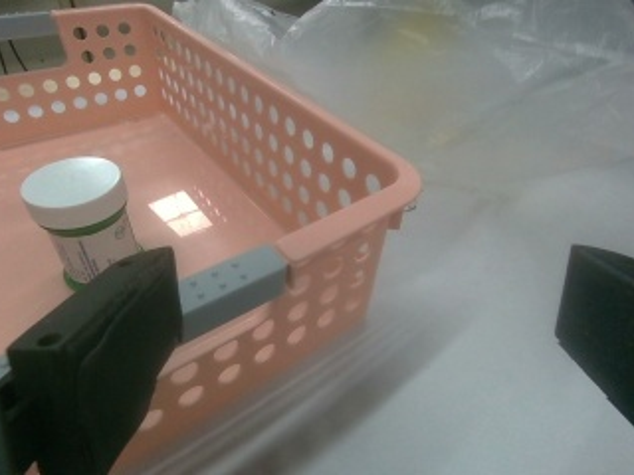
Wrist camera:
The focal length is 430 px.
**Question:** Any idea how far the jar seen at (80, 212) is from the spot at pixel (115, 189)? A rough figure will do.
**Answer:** 2 cm

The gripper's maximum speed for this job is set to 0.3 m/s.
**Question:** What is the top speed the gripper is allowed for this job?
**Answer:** 0.3 m/s

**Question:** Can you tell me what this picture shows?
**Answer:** A pink plastic basket with round holes and grey handles holds a small white-lidded jar, next to some clear plastic sheeting, with dark gripper fingers at the edges.

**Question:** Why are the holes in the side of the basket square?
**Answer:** They aren't square; they're round.

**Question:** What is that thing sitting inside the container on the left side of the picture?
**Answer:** It is a small white jar with a label and a white lid.

